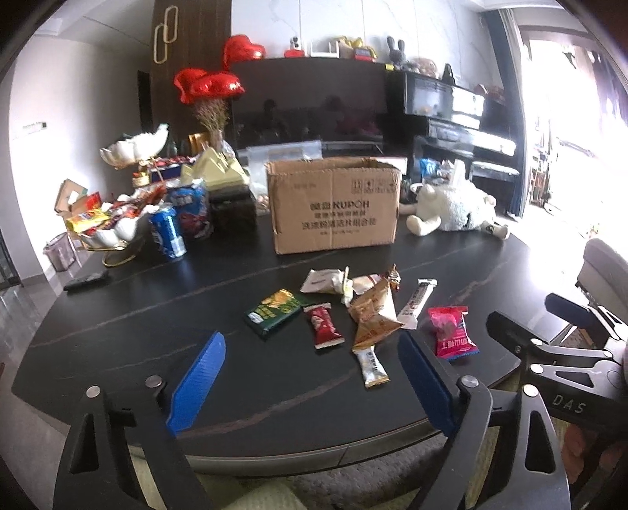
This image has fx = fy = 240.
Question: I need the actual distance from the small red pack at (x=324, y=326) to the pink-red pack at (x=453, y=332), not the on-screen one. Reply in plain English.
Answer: The vector from the small red pack at (x=324, y=326) to the pink-red pack at (x=453, y=332) has a length of 16cm.

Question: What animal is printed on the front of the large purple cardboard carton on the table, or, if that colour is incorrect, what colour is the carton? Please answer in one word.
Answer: Brown

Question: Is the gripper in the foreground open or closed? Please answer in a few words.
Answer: It is open.

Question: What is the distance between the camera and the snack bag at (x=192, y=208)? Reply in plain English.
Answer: The snack bag at (x=192, y=208) has a depth from the camera of 46cm.

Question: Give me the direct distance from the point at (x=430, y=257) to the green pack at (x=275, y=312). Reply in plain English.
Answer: The Euclidean distance from the point at (x=430, y=257) to the green pack at (x=275, y=312) measures 31cm.

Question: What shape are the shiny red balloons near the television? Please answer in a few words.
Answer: Heart-shaped

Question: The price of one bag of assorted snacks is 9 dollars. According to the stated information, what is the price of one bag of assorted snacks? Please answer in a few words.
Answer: 9 dollars

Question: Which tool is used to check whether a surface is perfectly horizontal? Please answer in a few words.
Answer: A spirit level

